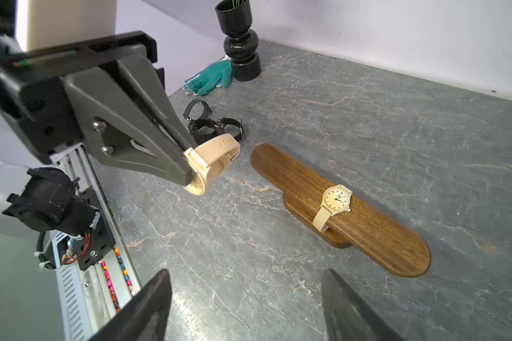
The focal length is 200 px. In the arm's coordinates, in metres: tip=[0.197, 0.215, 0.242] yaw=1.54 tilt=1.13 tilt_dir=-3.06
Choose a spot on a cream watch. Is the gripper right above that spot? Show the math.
Cream watch: pixel (335, 203)
Going straight down, the gripper lands at: (282, 314)
Error right in the image: about 0.084 m
Error up in the image: about 0.102 m
Image right, in the arm's axes = (cos(yaw), sin(yaw)) = (cos(1.54), sin(1.54)) = (0.031, 1.000)
Image up, in the arm's axes = (-sin(yaw), cos(yaw)) = (-1.000, 0.031)
Move = error right * image right + error up * image up = 0.084 * (0.031, 1.000) + 0.102 * (-1.000, 0.031) = (-0.099, 0.087) m
Goal = tip + move = (0.197, 0.215) + (-0.099, 0.087) = (0.098, 0.302) m
Length of the move = sqrt((-0.099)^2 + 0.087^2) = 0.132 m
Lined up (within 0.02 m)? 0.132 >= 0.02, so no
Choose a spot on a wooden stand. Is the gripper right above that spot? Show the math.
Wooden stand: pixel (362, 228)
Going straight down, the gripper lands at: (282, 314)
Error right in the image: about 0.109 m
Error up in the image: about 0.073 m
Image right, in the arm's axes = (cos(yaw), sin(yaw)) = (cos(1.54), sin(1.54)) = (0.031, 1.000)
Image up, in the arm's axes = (-sin(yaw), cos(yaw)) = (-1.000, 0.031)
Move = error right * image right + error up * image up = 0.109 * (0.031, 1.000) + 0.073 * (-1.000, 0.031) = (-0.070, 0.111) m
Goal = tip + move = (0.197, 0.215) + (-0.070, 0.111) = (0.127, 0.326) m
Length of the move = sqrt((-0.070)^2 + 0.111^2) = 0.131 m
Lined up (within 0.02 m)? 0.131 >= 0.02, so no
